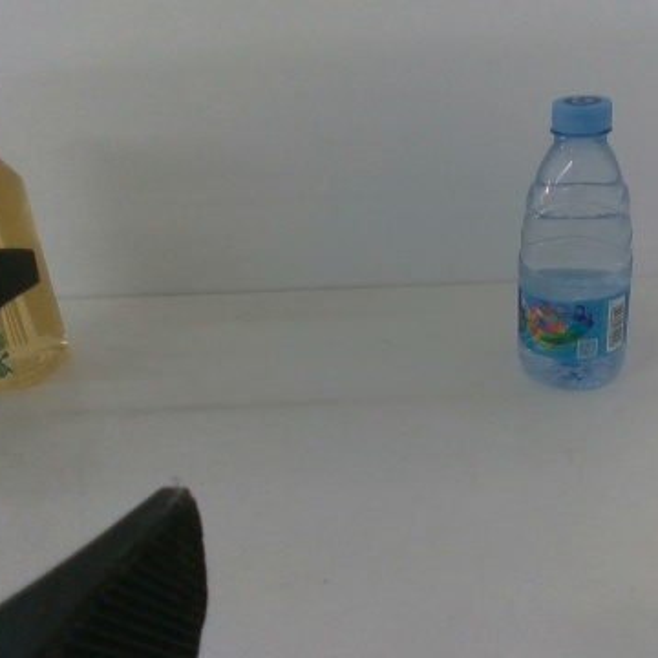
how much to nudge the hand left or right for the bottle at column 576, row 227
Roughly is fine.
Right 8 cm.
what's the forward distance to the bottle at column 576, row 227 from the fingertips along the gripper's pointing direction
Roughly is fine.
About 35 cm.
